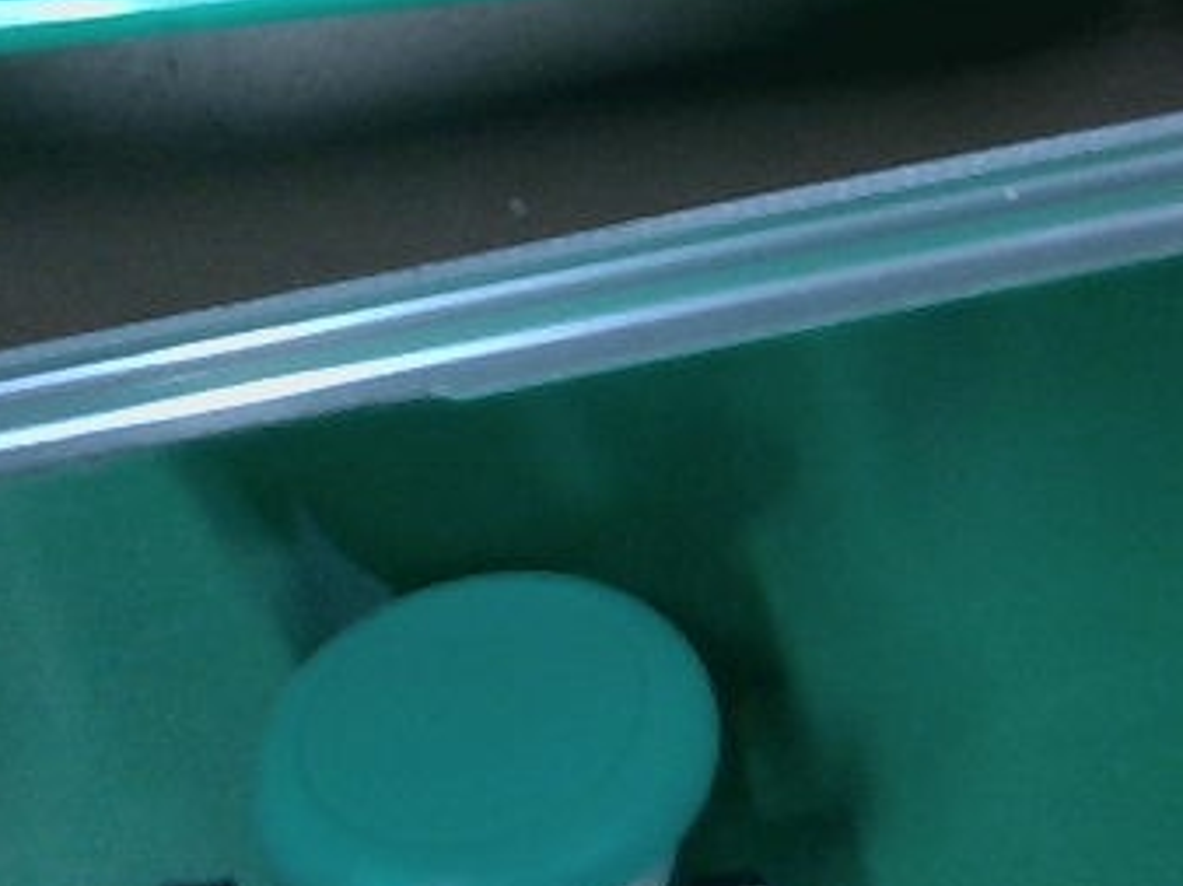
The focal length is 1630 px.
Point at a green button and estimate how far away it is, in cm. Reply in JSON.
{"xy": [495, 751], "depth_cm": 14.0}
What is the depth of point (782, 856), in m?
0.161
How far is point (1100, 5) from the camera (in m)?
0.197
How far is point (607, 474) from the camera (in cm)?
14.5
